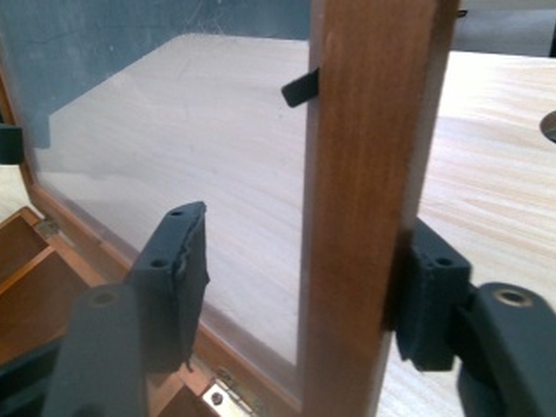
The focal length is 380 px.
In this image, the spot at (463, 136) is behind the spot at (433, 337) by roughly 0.203 meters.
In the depth comparison of the spot at (11, 259) and the spot at (530, 105), the closer one is the spot at (11, 259).
Measured from the camera, the spot at (46, 79) sits behind the spot at (244, 249) by 0.079 meters.
A string stretched from the spot at (433, 337) to the spot at (223, 65) would measure 0.068 meters.
The spot at (223, 65) appears at a camera distance of 0.078 meters.
The real-world distance between the spot at (530, 105) and the spot at (11, 259) is approximately 0.380 meters.
